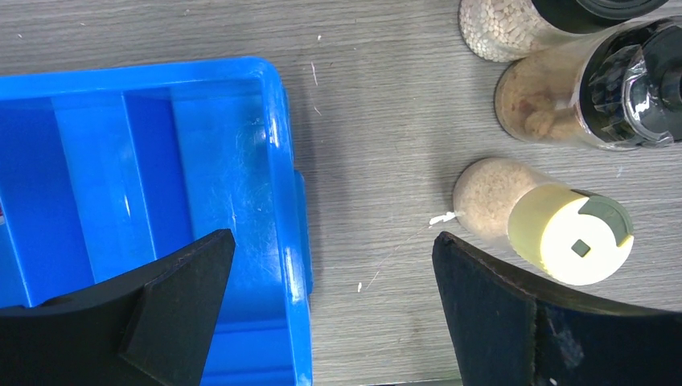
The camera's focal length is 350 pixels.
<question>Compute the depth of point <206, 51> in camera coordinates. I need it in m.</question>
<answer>roughly 0.246 m</answer>
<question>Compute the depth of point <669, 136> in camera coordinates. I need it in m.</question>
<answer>roughly 0.157 m</answer>
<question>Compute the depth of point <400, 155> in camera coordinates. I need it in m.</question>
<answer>roughly 0.266 m</answer>
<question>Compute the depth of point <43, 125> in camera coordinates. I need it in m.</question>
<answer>roughly 0.236 m</answer>
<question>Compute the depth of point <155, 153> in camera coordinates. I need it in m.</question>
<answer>roughly 0.225 m</answer>
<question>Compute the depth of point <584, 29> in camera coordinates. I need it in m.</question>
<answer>roughly 0.162 m</answer>
